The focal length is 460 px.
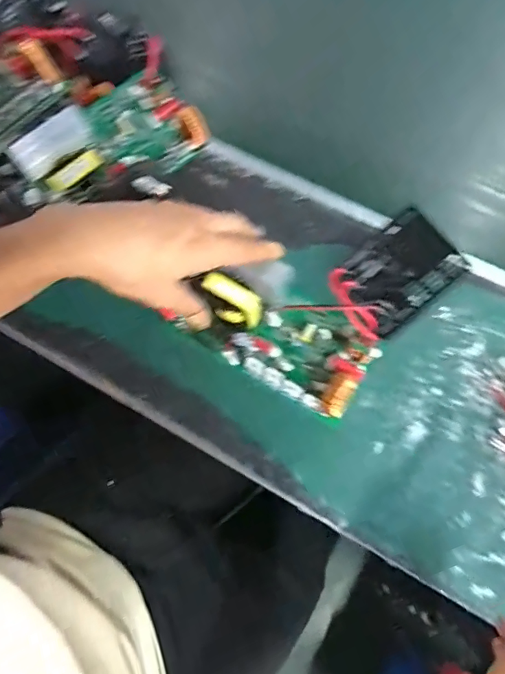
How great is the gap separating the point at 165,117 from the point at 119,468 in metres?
0.396

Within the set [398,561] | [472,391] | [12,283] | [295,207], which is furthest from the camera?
[295,207]

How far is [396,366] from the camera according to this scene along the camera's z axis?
16.52 inches

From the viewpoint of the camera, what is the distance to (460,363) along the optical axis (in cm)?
41.7

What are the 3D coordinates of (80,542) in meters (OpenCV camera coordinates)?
(-0.175, 0.210, 0.478)

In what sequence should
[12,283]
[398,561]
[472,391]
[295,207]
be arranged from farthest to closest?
[295,207]
[472,391]
[398,561]
[12,283]

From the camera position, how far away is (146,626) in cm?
45.4

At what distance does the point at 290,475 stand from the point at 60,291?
0.901 feet

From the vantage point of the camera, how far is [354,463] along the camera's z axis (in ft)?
1.302

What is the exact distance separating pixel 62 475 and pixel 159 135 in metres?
0.397

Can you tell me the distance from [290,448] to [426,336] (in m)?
0.163

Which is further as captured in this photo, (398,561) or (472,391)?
(472,391)

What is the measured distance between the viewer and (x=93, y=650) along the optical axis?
0.375m

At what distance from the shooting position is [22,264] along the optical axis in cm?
29.8

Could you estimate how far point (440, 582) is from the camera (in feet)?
1.183

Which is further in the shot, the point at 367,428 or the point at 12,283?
the point at 367,428

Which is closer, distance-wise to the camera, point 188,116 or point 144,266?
point 144,266

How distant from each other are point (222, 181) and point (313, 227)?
11.1 centimetres

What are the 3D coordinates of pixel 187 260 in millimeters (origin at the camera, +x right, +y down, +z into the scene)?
(-46, -55, 335)

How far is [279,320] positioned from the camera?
17.20 inches

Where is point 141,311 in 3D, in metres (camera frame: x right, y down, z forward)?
(-0.107, -0.024, 0.451)

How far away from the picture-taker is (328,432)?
40.5 cm

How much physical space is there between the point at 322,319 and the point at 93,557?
0.332 m
